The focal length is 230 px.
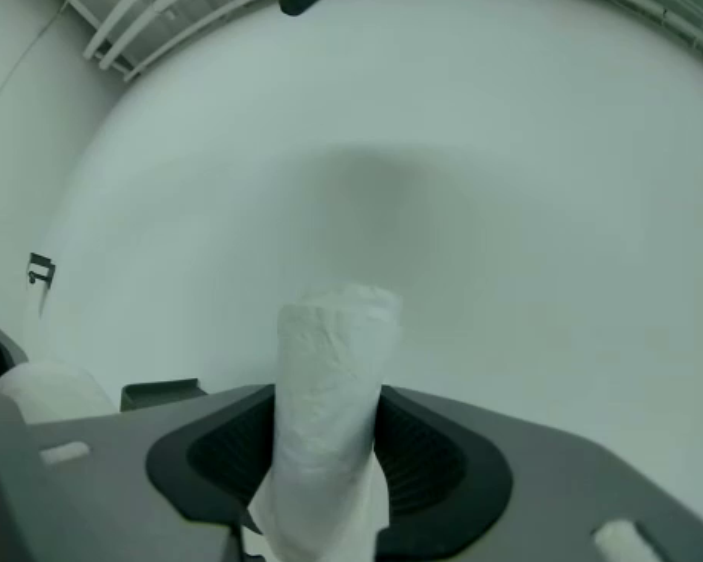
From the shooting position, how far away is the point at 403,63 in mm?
256

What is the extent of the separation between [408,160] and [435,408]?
21.6 centimetres

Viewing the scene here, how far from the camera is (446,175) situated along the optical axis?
0.20 metres

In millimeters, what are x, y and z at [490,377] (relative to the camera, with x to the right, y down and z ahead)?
(105, 72, 156)

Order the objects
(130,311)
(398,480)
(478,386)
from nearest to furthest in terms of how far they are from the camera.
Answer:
1. (398,480)
2. (478,386)
3. (130,311)

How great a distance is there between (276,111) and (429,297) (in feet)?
1.11

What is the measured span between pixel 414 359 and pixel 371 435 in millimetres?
83

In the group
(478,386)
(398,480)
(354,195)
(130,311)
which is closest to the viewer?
(398,480)

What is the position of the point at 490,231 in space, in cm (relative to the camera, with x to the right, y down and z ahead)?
(11.8, -4.0, 18.0)

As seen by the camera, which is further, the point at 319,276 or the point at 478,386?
the point at 319,276

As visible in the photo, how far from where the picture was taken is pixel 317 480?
87 millimetres

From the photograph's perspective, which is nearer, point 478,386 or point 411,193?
point 478,386

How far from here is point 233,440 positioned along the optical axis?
2.64 inches

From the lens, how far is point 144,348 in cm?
24.0

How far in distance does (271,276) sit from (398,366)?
14.3 centimetres

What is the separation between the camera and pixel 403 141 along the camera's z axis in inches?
8.69

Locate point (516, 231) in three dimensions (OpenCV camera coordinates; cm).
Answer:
(14.1, -4.0, 17.4)

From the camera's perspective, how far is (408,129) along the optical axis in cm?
22.3

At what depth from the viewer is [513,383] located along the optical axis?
15.0 cm

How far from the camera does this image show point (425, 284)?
0.18 meters

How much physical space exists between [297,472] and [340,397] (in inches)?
1.73

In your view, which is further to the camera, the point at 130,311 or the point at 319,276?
the point at 130,311

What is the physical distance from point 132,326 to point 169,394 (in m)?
0.18
